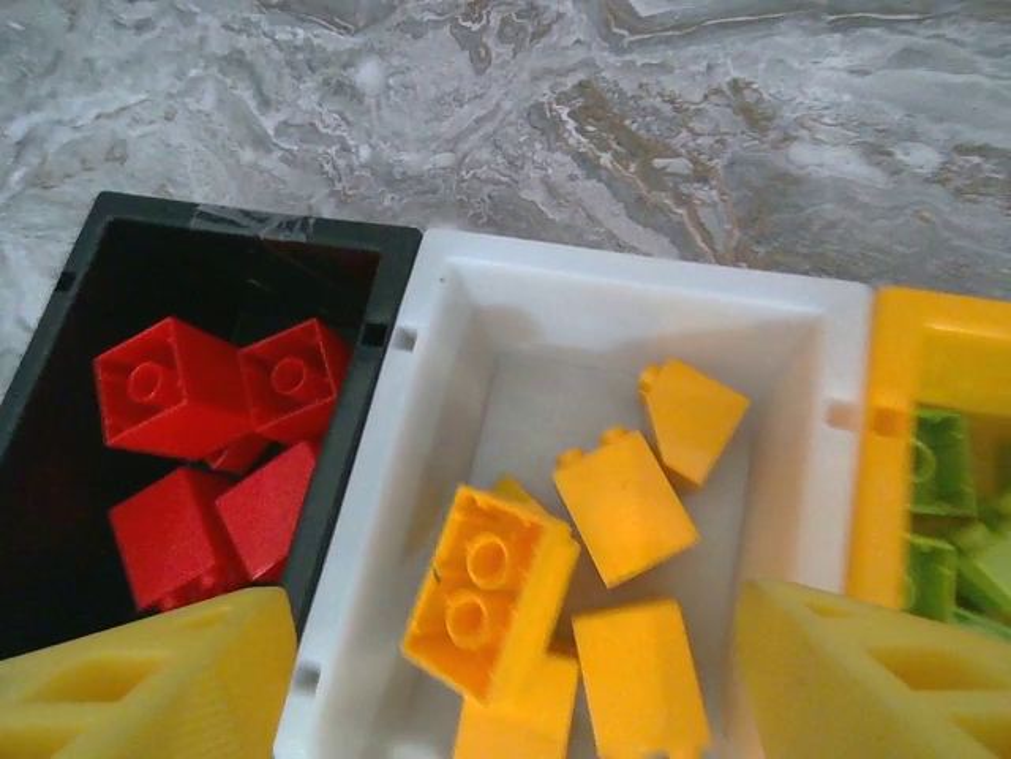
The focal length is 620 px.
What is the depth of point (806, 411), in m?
0.15
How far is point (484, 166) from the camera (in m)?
0.28
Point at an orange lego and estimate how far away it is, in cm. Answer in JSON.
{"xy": [503, 562], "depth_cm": 16.6}
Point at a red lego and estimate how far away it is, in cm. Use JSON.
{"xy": [169, 383], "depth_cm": 19.5}
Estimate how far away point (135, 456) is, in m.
0.23
